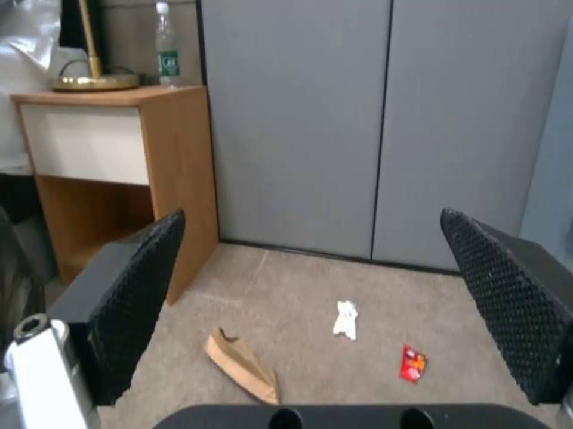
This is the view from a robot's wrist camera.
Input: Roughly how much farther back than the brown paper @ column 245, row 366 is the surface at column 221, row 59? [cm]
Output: roughly 29 centimetres
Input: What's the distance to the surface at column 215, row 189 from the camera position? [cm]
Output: roughly 105 centimetres
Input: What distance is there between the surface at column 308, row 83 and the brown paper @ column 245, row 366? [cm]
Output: roughly 60 centimetres
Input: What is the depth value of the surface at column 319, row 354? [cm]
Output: roughly 68 centimetres
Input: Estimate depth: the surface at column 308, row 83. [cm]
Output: roughly 86 centimetres
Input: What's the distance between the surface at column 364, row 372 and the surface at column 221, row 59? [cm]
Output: roughly 78 centimetres
